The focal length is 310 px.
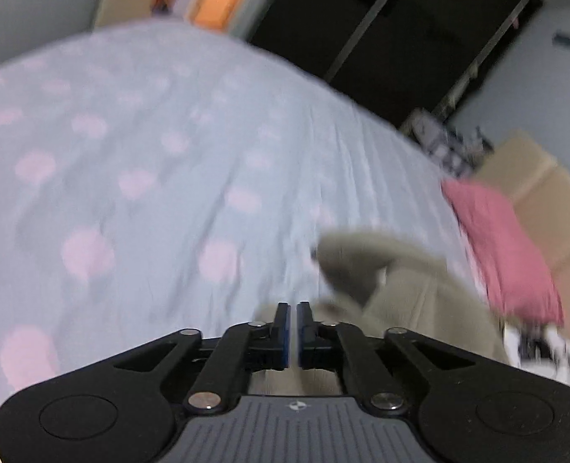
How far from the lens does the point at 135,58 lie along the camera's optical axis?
2.320 feet

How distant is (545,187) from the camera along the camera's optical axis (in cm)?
108.6

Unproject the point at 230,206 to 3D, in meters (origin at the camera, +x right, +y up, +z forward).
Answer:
(-0.091, 0.042, 0.513)

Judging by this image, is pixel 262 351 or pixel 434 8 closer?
pixel 262 351

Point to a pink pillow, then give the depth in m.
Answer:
(503, 249), 0.891 m

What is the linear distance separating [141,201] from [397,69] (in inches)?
85.91

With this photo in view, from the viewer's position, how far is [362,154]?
1.007 meters

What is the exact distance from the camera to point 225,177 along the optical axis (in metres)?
0.557

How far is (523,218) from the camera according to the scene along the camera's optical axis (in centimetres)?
116.5

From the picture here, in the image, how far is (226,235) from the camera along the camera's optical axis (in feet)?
1.532

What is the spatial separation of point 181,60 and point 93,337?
0.857m

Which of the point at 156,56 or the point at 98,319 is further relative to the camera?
the point at 156,56

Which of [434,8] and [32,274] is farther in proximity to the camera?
[434,8]

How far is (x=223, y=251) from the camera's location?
444mm

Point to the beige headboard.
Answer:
(566, 216)

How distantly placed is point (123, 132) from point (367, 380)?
0.572 metres

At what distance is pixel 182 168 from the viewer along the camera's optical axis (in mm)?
512

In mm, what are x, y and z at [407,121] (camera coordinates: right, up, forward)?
(941, 858, 2181)

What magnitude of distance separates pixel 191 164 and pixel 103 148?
0.163 m
